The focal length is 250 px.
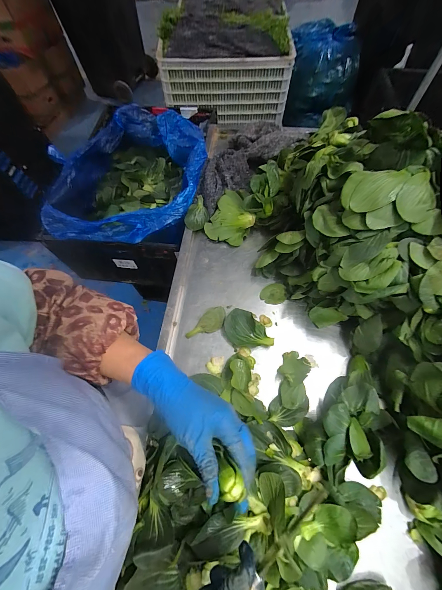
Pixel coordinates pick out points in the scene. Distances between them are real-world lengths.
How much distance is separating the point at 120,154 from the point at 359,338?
985mm

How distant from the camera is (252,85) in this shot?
47.89 inches

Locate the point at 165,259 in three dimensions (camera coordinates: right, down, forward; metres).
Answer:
(-0.148, -0.096, 0.676)

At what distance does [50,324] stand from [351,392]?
43.7cm

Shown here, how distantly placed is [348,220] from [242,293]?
241 millimetres

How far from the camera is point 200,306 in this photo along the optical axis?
528 mm

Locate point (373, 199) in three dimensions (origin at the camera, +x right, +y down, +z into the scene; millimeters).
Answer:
(225, -141, 371)

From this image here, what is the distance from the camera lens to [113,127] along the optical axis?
0.849 metres

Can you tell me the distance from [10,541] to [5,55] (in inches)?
92.71

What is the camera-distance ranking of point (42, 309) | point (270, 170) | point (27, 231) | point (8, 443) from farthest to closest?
point (27, 231), point (270, 170), point (42, 309), point (8, 443)

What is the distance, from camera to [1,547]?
146 mm

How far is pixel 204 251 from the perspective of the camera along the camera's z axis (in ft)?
1.932

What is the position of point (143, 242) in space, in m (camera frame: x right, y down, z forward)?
(-0.195, -0.132, 0.630)

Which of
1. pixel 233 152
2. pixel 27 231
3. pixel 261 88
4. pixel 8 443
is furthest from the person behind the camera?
pixel 27 231

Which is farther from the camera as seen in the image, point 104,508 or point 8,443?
point 104,508

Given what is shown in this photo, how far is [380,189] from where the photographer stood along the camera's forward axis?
1.211 ft

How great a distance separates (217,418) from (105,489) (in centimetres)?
10.8

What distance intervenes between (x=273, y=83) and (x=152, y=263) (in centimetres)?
114.9

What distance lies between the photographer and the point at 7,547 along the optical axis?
0.148m

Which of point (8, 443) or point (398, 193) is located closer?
point (8, 443)

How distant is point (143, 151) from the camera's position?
0.905 metres

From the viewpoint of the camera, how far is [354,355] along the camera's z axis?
1.544ft

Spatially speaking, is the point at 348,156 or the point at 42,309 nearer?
the point at 42,309
